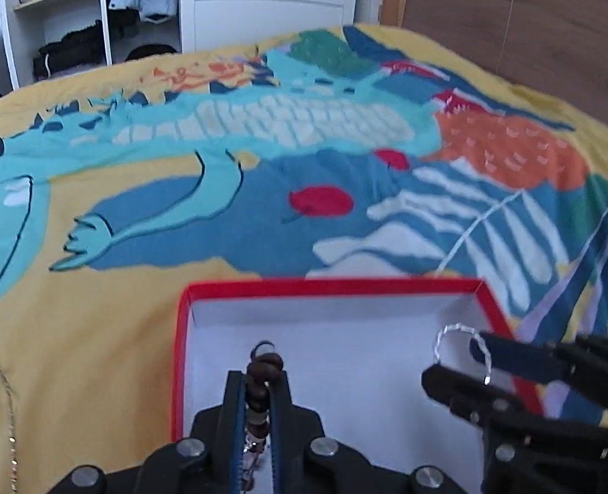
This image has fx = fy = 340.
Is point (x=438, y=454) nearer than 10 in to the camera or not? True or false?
true

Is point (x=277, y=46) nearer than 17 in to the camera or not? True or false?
false

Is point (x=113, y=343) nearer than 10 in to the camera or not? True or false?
true

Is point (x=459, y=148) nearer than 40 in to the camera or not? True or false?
true

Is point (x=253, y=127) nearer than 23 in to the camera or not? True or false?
true

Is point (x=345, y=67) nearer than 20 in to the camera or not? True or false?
false

